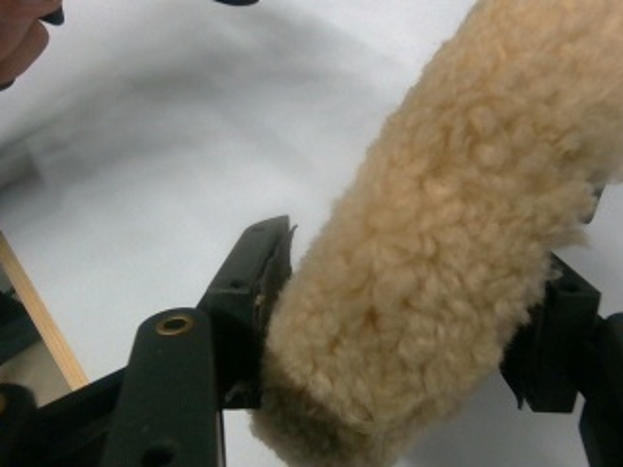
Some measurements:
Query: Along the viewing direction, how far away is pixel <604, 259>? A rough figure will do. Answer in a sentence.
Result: I'd estimate 156 millimeters.
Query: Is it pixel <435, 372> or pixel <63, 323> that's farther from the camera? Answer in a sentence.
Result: The farther one is pixel <63, 323>.
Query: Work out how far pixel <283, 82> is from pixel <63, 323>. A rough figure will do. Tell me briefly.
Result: roughly 164 millimeters
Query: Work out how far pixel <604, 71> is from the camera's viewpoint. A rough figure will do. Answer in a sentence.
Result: The camera is 61 millimeters from pixel <604, 71>.
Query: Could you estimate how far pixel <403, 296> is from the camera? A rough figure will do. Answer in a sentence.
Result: It's about 68 millimeters away.
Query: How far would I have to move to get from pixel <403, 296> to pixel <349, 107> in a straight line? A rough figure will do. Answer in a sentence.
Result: My estimate is 169 millimeters.
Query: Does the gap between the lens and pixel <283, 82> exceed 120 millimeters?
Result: yes
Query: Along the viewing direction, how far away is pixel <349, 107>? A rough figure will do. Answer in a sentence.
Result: The camera is 219 millimeters from pixel <349, 107>.
